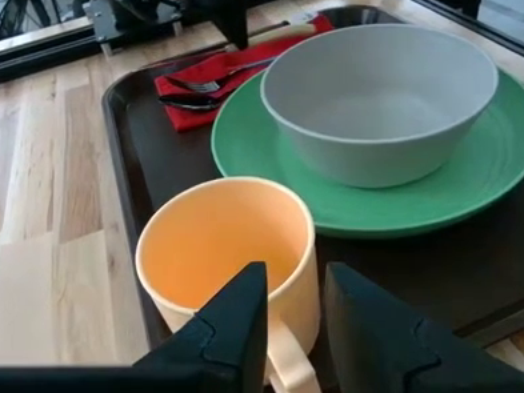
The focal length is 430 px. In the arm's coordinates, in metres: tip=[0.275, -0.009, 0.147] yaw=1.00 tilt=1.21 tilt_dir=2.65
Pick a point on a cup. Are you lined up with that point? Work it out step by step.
Cup: at (238, 221)
Spot straight below the gripper: below the image
Error right in the image ≈ -0.041 m
Error up in the image ≈ 0.114 m
Image right, in the arm's axes = (cos(yaw), sin(yaw)) = (cos(1.00), sin(1.00)) = (0.540, 0.841)
Image up, in the arm's axes = (-sin(yaw), cos(yaw)) = (-0.841, 0.540)
Move = error right × image right + error up × image up = -0.041 × (0.540, 0.841) + 0.114 × (-0.841, 0.540) = (-0.118, 0.027) m
Goal = tip + move = (0.275, -0.009) + (-0.118, 0.027) = (0.157, 0.018) m
Length of the move = √((-0.118)² + 0.027²) = 0.121 m
Lined up (within 0.02 m)? 0.121 ≥ 0.02, so no
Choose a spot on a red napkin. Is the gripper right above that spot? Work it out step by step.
Red napkin: at (187, 119)
Spot straight below the gripper: below the image
Error right in the image ≈ -0.116 m
Error up in the image ≈ 0.332 m
Image right, in the arm's axes = (cos(yaw), sin(yaw)) = (cos(1.00), sin(1.00)) = (0.540, 0.841)
Image up, in the arm's axes = (-sin(yaw), cos(yaw)) = (-0.841, 0.540)
Move = error right × image right + error up × image up = -0.116 × (0.540, 0.841) + 0.332 × (-0.841, 0.540) = (-0.342, 0.082) m
Goal = tip + move = (0.275, -0.009) + (-0.342, 0.082) = (-0.067, 0.073) m
Length of the move = √((-0.342)² + 0.082²) = 0.352 m
Lined up (within 0.02 m)? 0.352 ≥ 0.02, so no
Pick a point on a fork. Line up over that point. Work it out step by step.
Fork: at (202, 87)
Spot straight below the gripper: below the image
Error right in the image ≈ -0.105 m
Error up in the image ≈ 0.390 m
Image right, in the arm's axes = (cos(yaw), sin(yaw)) = (cos(1.00), sin(1.00)) = (0.540, 0.841)
Image up, in the arm's axes = (-sin(yaw), cos(yaw)) = (-0.841, 0.540)
Move = error right × image right + error up × image up = -0.105 × (0.540, 0.841) + 0.390 × (-0.841, 0.540) = (-0.385, 0.122) m
Goal = tip + move = (0.275, -0.009) + (-0.385, 0.122) = (-0.110, 0.113) m
Length of the move = √((-0.385)² + 0.122²) = 0.404 m
Lined up already (within 0.02 m)? 0.404 ≥ 0.02, so no
